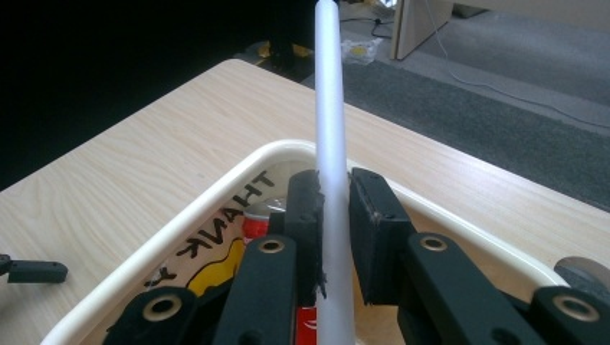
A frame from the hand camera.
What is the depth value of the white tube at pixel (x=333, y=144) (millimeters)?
110 mm
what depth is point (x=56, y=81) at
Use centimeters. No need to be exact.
80 cm
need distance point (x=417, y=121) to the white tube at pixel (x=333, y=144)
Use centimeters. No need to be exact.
134 cm
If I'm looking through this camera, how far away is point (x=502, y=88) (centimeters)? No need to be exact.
144 cm
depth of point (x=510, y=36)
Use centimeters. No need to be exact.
173 cm
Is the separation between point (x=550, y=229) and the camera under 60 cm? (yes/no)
Yes
